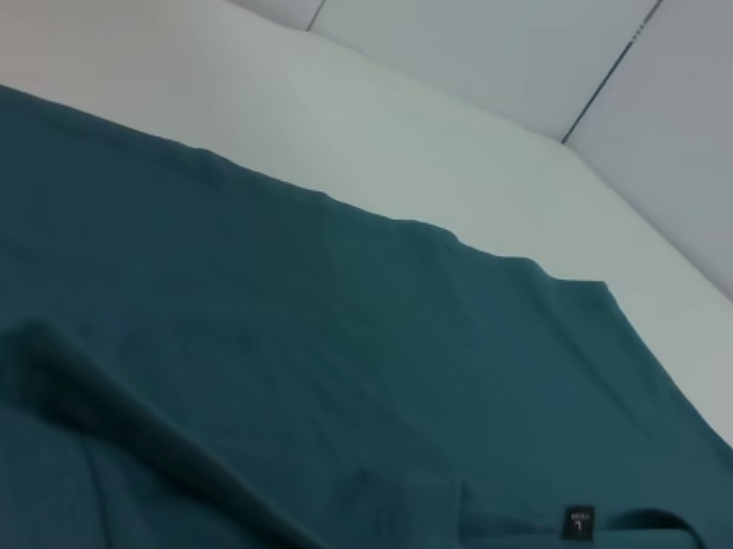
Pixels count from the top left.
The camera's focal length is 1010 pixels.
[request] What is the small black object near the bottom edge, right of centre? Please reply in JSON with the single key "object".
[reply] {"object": "clothing label"}
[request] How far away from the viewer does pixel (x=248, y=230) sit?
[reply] 21.4 inches
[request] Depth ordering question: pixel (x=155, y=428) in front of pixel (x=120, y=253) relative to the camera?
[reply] yes
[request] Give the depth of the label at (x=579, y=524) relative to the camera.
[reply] 18.0 inches
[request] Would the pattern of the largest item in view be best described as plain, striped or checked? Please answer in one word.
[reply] Plain
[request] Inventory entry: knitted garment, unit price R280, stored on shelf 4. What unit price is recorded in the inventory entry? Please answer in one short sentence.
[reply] The recorded unit price is R280.
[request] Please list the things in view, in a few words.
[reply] Teal garment, black label, white surface
